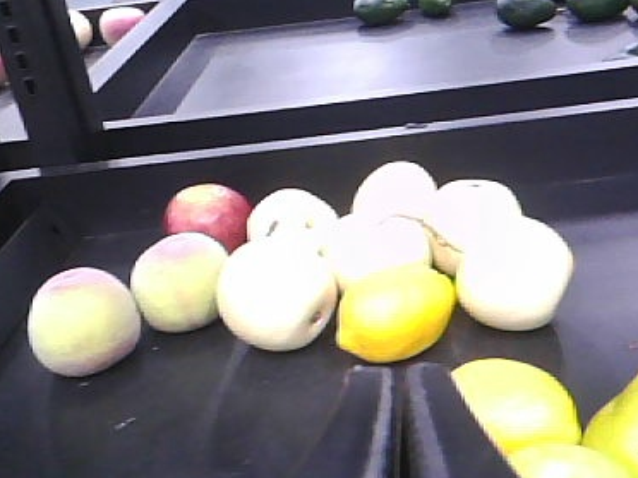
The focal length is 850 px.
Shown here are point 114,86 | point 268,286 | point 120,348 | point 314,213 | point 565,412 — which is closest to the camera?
point 565,412

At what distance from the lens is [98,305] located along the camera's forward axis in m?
0.631

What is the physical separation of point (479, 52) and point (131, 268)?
68.5 cm

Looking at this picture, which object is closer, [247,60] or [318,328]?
[318,328]

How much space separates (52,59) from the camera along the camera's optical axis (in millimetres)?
847

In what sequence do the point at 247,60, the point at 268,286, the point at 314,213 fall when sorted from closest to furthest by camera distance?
the point at 268,286 < the point at 314,213 < the point at 247,60

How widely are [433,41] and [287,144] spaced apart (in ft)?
1.989

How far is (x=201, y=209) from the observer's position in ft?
2.413

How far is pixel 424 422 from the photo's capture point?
0.323ft

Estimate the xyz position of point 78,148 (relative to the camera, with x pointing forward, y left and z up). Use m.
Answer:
(0.892, 0.244, 0.093)

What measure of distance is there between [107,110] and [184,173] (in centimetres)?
33.3

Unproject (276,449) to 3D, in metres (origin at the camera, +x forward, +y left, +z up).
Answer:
(0.540, 0.026, -0.132)

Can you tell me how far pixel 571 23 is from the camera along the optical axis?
133.4 cm

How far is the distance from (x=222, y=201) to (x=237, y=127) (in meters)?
0.202

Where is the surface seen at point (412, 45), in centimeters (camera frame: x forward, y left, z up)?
(134.9, -14.9, 31.1)

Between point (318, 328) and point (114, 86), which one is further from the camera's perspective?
point (114, 86)

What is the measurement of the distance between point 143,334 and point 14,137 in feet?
1.302

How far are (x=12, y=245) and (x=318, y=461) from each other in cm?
77.6

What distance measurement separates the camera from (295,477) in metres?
0.088

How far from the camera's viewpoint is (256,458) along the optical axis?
1.754 ft

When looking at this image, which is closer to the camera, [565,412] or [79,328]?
[565,412]

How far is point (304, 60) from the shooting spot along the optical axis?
1.352 m

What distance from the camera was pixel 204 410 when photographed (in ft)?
1.930
